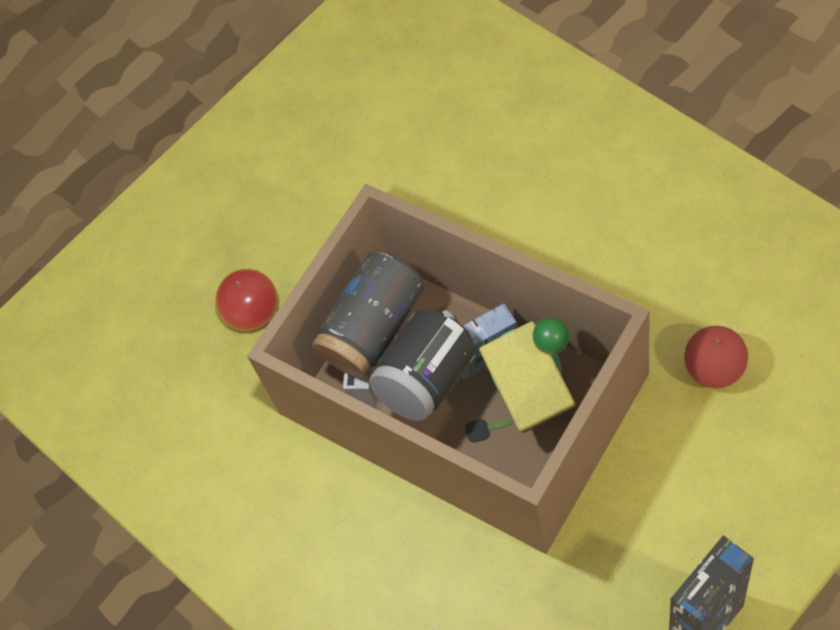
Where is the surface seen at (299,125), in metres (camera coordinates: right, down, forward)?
(-0.167, -0.262, 2.004)

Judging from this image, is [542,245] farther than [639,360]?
Yes

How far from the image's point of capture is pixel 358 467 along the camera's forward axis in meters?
1.759

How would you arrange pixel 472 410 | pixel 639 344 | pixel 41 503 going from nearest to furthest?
pixel 639 344, pixel 472 410, pixel 41 503

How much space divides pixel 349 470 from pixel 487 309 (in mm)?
270

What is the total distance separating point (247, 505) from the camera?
175.7 cm

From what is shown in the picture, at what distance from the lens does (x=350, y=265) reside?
1771mm

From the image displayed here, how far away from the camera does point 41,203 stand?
115.64 inches

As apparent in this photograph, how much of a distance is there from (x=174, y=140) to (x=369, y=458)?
1397mm

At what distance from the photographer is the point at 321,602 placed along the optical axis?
168.9 cm

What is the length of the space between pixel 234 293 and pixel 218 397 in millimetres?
135

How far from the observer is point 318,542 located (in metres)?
1.723

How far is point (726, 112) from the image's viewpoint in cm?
281.0

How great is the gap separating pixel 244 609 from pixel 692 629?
1.743 feet

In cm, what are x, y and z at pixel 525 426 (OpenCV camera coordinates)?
(12.1, 12.8, 166.2)

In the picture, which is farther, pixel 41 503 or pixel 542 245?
pixel 41 503

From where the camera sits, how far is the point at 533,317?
5.811ft
